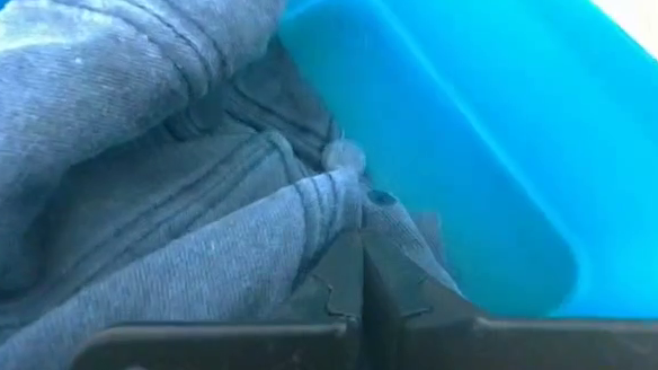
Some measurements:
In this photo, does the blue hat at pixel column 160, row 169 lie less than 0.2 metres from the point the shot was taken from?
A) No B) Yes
B) Yes
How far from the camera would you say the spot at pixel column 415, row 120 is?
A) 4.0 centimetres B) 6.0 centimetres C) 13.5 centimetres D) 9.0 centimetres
C) 13.5 centimetres
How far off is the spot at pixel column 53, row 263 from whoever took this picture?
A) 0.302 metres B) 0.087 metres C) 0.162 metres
B) 0.087 metres
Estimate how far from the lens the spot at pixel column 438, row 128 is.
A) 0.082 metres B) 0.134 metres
B) 0.134 metres
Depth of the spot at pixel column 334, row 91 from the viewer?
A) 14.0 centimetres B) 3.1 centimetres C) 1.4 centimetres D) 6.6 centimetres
A) 14.0 centimetres
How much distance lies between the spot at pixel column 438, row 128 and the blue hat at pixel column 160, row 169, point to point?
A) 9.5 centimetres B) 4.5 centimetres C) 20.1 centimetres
A) 9.5 centimetres
